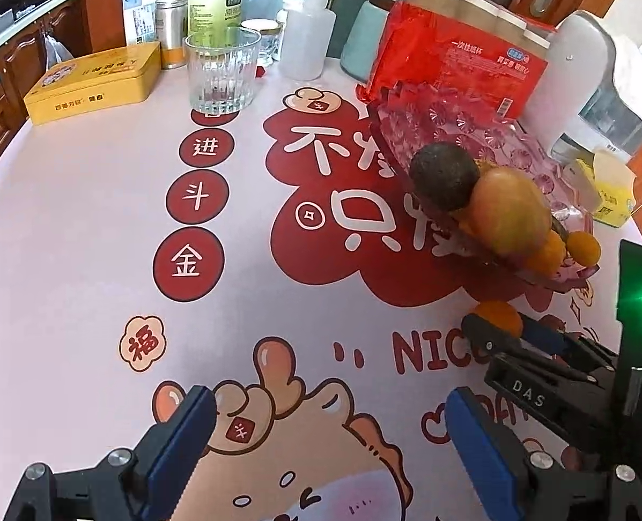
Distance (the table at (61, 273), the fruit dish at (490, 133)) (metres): 0.48
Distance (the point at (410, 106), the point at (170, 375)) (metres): 0.34
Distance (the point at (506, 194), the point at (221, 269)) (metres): 0.20
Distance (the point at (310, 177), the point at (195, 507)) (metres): 0.28
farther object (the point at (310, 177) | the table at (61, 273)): point at (310, 177)
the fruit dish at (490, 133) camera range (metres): 0.36
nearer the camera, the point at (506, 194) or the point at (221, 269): point at (506, 194)
